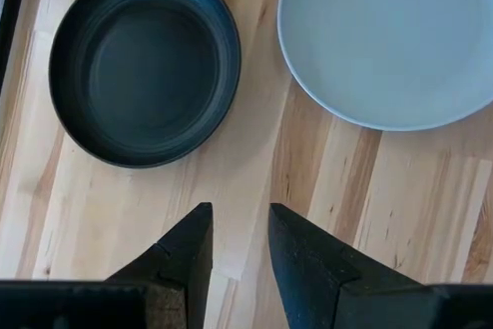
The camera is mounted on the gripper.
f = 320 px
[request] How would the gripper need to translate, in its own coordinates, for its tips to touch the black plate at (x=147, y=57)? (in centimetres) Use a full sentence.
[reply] Measured from the fingertips in the gripper frame, the black plate at (x=147, y=57) lies 8.0 cm to the left, 4.3 cm up and 24.6 cm forward.
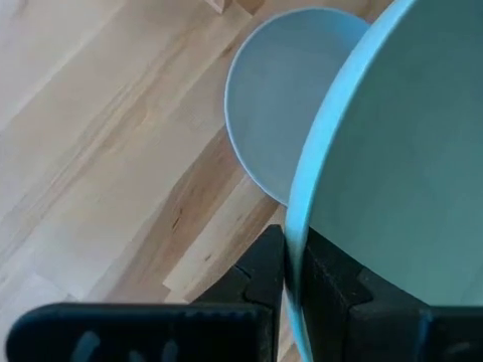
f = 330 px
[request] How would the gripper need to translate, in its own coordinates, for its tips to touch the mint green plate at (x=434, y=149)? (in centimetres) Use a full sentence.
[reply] Measured from the fingertips in the gripper frame, the mint green plate at (x=434, y=149) lies 7.0 cm to the right, 1.9 cm up and 5.2 cm forward.
